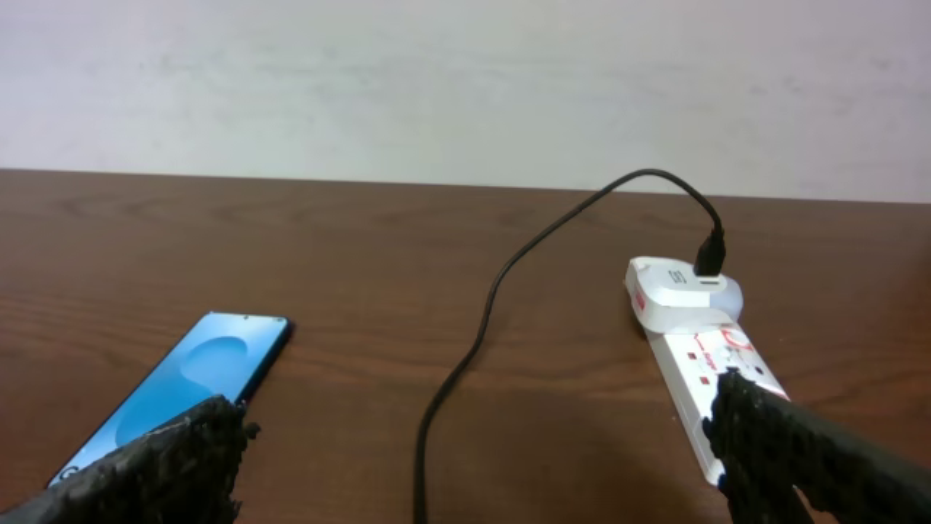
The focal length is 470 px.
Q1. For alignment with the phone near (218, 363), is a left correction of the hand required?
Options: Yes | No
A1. Yes

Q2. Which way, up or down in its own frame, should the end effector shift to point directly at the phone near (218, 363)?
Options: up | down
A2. down

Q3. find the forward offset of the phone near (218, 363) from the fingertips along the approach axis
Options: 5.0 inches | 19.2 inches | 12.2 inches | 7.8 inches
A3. 7.8 inches

